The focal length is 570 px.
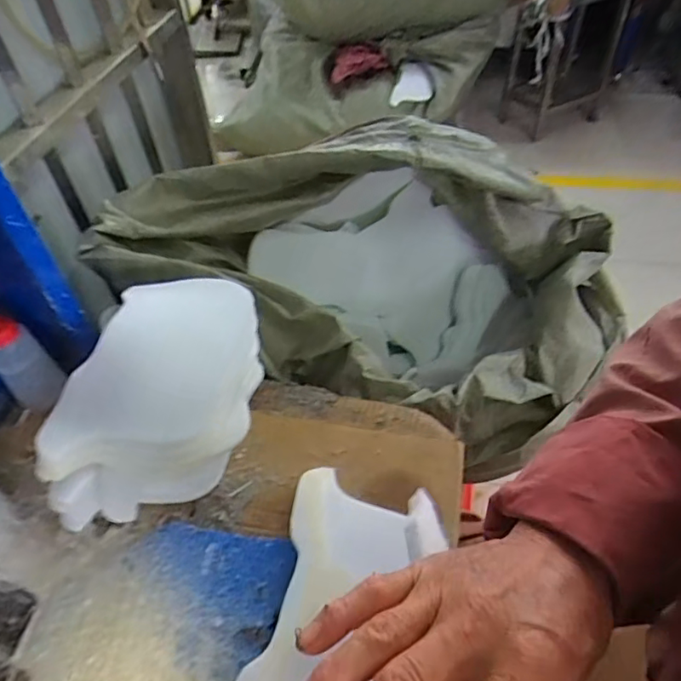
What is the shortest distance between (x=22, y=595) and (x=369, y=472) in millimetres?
348

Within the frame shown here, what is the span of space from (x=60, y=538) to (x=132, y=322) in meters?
0.208

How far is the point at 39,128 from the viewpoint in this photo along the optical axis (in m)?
0.672

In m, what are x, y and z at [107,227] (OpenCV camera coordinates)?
(-0.254, -0.123, 0.626)

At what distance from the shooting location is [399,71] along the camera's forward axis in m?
2.021

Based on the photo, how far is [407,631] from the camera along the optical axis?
9.72 inches

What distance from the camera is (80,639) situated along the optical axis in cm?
46.0

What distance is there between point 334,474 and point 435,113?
1839 millimetres

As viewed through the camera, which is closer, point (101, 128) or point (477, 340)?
point (101, 128)

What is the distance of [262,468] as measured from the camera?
56.0 centimetres

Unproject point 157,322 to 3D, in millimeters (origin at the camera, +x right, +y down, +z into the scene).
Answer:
(-182, -18, 570)

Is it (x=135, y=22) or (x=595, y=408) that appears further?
(x=135, y=22)

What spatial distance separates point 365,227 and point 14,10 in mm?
536

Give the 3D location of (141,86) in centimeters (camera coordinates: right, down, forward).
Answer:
(-30.0, -38.4, 86.7)

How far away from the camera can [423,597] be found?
0.858 feet

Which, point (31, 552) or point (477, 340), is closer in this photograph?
point (31, 552)

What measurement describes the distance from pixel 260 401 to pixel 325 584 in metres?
0.221

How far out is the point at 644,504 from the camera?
0.300m

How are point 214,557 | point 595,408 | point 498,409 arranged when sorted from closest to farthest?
point 595,408 → point 214,557 → point 498,409

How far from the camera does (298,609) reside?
0.449 meters

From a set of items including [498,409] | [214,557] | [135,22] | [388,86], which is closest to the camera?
[214,557]

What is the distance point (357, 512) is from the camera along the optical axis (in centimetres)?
50.3

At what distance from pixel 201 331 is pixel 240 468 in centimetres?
14.4
